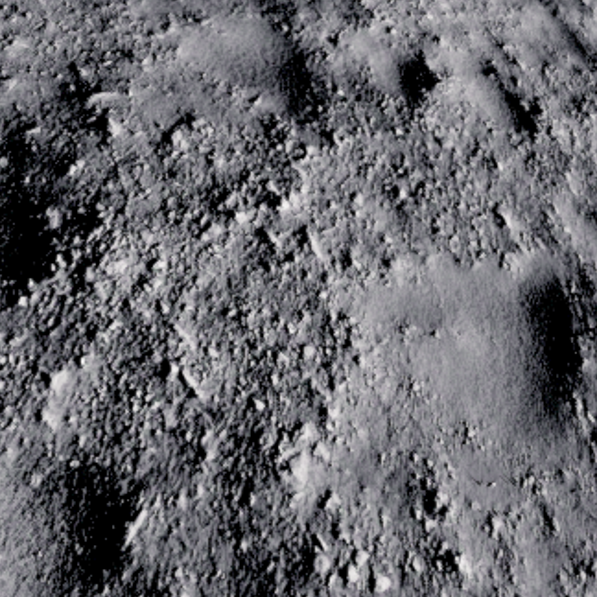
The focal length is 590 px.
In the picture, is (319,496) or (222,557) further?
(319,496)

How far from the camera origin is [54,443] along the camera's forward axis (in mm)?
2447

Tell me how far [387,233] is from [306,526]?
1.81 metres

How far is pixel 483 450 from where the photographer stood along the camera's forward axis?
308cm

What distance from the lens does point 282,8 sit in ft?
14.9

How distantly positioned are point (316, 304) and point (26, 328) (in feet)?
4.49

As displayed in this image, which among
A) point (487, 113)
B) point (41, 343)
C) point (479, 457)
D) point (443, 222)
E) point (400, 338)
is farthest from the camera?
point (487, 113)

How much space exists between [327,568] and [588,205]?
3.58m

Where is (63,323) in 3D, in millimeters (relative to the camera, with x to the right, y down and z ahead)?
(-1015, 94, 2698)

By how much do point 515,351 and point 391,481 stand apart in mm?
1232

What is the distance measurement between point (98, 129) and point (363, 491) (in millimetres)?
2368

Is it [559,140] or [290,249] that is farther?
[559,140]

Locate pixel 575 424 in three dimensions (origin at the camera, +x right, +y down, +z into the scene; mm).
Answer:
(1621, 722, 3375)

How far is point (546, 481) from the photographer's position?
311 centimetres

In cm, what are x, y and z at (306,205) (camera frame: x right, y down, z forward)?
(6, -57, 354)

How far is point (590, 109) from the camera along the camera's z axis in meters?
5.56

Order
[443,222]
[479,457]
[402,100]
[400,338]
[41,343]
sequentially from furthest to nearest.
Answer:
[402,100] > [443,222] > [400,338] > [479,457] > [41,343]

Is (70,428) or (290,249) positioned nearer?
(70,428)

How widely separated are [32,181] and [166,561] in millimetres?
1894

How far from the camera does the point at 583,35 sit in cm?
656

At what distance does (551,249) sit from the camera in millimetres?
4131

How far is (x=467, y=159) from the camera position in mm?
4340

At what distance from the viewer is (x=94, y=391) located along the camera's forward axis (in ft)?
8.50
